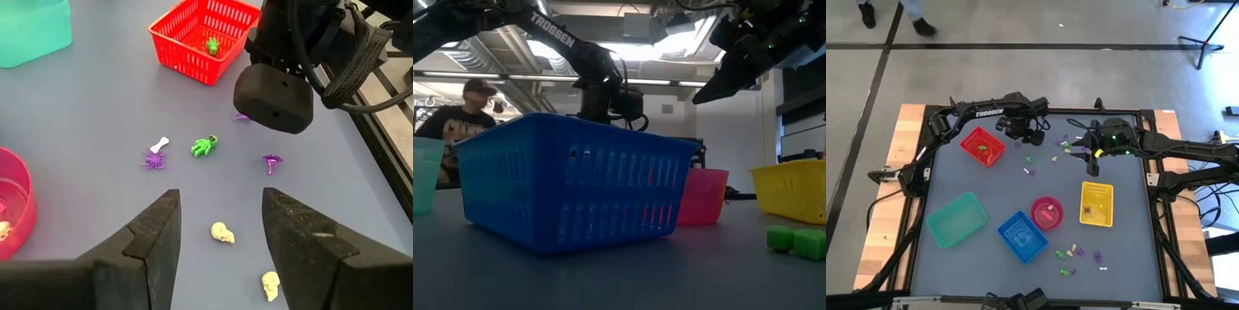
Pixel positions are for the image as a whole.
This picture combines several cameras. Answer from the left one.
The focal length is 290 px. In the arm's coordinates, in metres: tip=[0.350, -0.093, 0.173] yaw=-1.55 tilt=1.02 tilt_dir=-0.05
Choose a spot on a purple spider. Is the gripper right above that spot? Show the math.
Purple spider: pixel (153, 158)
Spot straight below the gripper: (183, 302)
Offset right in the picture ≈ -0.037 m
Offset up in the picture ≈ 0.147 m
Picture right, in the arm's axes = (cos(yaw), sin(yaw)) = (cos(-1.55), sin(-1.55)) = (0.021, -1.000)
Picture up, in the arm's axes = (-sin(yaw), cos(yaw)) = (1.000, 0.021)
Move = offset right × picture right + offset up × picture up = -0.037 × (0.021, -1.000) + 0.147 × (1.000, 0.021) = (0.146, 0.040) m
New position = tip + move = (0.350, -0.093) + (0.146, 0.040) = (0.496, -0.053) m
Distance to move = √(0.146² + 0.040²) = 0.151 m
Lined up (within 0.02 m)? 0.151 ≥ 0.02, so no
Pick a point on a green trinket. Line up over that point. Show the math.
Green trinket: pixel (213, 44)
Spot straight below the gripper: (183, 302)
Offset right in the picture ≈ 0.037 m
Offset up in the picture ≈ 0.355 m
Picture right, in the arm's axes = (cos(yaw), sin(yaw)) = (cos(-1.55), sin(-1.55)) = (0.021, -1.000)
Picture up, in the arm's axes = (-sin(yaw), cos(yaw)) = (1.000, 0.021)
Move = offset right × picture right + offset up × picture up = 0.037 × (0.021, -1.000) + 0.355 × (1.000, 0.021) = (0.356, -0.030) m
New position = tip + move = (0.350, -0.093) + (0.356, -0.030) = (0.706, -0.123) m
Distance to move = √(0.356² + (-0.030)²) = 0.357 m
Lined up before moving (within 0.02 m)? 0.357 ≥ 0.02, so no
